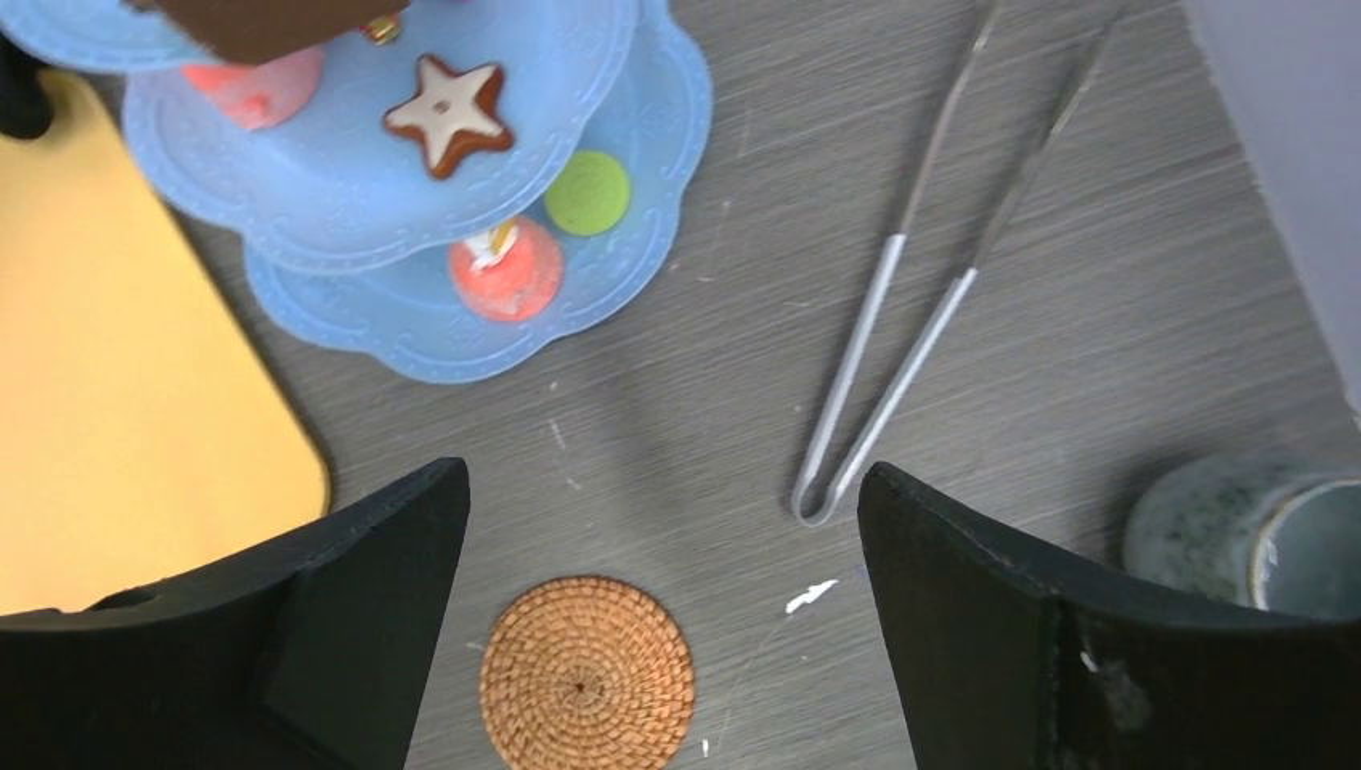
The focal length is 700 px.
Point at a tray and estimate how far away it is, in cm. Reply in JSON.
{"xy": [323, 188], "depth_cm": 26.2}
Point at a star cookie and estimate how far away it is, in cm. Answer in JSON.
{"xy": [446, 119], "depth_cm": 25.4}
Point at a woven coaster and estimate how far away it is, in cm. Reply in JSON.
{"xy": [588, 669], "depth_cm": 33.9}
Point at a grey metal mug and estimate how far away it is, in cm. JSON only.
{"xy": [1244, 522], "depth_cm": 25.7}
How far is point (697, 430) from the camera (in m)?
0.351
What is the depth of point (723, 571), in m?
0.345
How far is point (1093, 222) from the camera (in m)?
0.349
